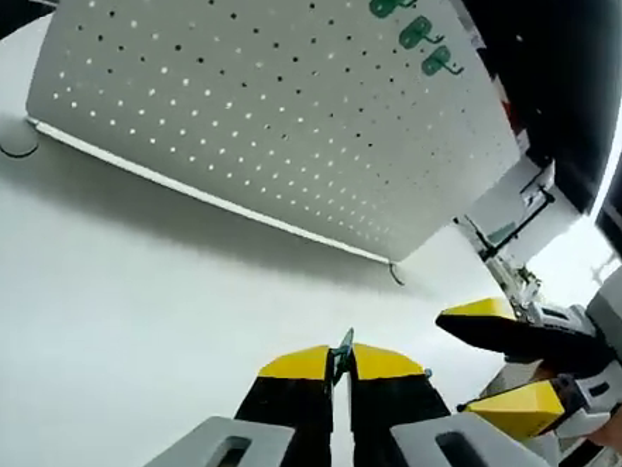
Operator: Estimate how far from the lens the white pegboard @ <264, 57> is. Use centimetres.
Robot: 24.7
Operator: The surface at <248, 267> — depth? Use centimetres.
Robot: 34.6
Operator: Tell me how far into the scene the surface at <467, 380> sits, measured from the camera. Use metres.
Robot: 0.519
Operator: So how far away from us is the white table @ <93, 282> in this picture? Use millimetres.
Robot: 197
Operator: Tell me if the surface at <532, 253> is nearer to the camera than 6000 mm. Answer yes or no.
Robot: Yes
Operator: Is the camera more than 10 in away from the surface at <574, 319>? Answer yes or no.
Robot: No
